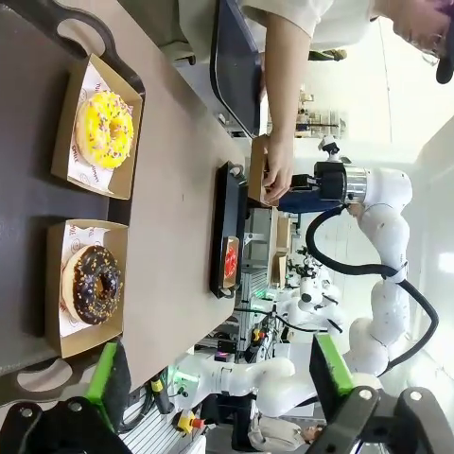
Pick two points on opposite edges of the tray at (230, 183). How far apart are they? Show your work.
Actual span ≈ 39.7 cm
Edge pixels: (224, 297), (232, 164)
Span in pixels = sqrt((232 - 224)^2 + (297 - 164)^2) = 133 px
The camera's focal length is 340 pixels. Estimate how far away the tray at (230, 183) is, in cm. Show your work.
Depth = focal length * actual span / span in pixels = 340 * 39.7 / 133 = 101.5 cm
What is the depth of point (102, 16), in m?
0.385
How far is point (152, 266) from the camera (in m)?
0.605
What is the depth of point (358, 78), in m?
4.280
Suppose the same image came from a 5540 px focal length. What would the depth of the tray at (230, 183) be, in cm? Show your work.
Depth = focal length * actual span / span in pixels = 5540 * 39.7 / 133 = 1653.7 cm
